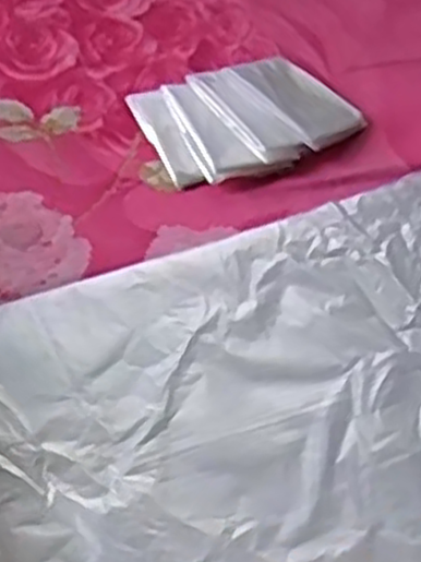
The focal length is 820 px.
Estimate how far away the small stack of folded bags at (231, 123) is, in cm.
54.2
